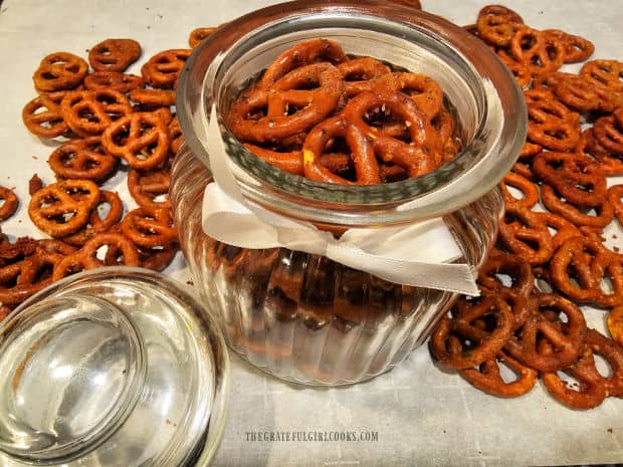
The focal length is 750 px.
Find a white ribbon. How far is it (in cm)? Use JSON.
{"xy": [351, 248], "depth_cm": 25.8}
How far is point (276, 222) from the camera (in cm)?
25.7
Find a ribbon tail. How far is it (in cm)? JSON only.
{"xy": [409, 270], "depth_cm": 26.0}
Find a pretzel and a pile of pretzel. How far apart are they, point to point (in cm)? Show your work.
Pretzel: pixel (284, 95), depth ≈ 28.0 cm
Pile of pretzel: pixel (344, 117), depth ≈ 26.6 cm
Difference across the image ≈ 2.4 cm
Depth difference = 28.0 - 26.6 = 1.4 cm
Distance = √(difference across the image² + depth difference²) = √(2.4² + 1.4²) = 2.8 cm
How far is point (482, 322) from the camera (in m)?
0.360
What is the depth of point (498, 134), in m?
0.266
